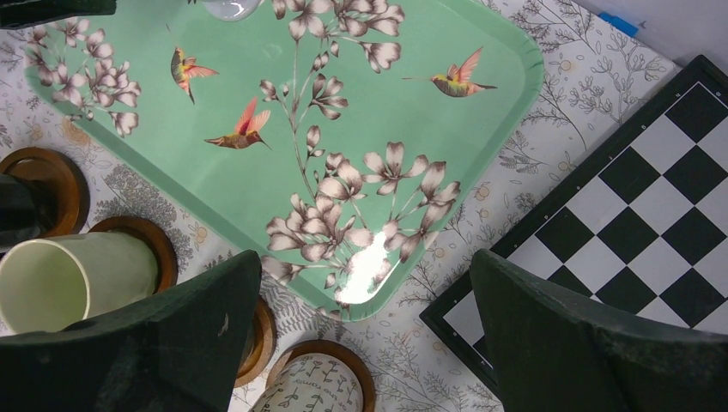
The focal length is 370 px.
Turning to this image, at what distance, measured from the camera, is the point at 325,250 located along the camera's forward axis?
360 mm

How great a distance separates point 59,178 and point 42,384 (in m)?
0.438

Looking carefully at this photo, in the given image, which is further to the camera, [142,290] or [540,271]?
[142,290]

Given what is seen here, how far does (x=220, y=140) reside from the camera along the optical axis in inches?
14.52

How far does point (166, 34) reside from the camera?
37.2 cm

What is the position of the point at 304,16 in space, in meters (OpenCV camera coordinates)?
(-0.061, -0.185, 0.353)

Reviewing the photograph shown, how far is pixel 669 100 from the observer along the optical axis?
0.987 feet

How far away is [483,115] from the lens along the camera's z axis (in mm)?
336

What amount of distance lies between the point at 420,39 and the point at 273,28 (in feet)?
0.465

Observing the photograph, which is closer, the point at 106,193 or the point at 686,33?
the point at 686,33

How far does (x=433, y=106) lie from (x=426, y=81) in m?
0.024

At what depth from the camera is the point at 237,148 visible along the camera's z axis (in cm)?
36.7

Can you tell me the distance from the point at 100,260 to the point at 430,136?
305 mm

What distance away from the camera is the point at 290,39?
356 mm

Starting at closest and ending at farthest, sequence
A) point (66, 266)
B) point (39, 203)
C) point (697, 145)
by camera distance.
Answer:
point (697, 145) < point (66, 266) < point (39, 203)

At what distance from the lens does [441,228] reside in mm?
333

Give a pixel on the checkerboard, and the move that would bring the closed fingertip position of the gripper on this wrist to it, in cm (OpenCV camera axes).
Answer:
(652, 197), offset (23.7, -2.9, 15.5)

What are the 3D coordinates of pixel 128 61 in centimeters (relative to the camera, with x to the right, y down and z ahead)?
(-24.7, -15.4, 37.9)
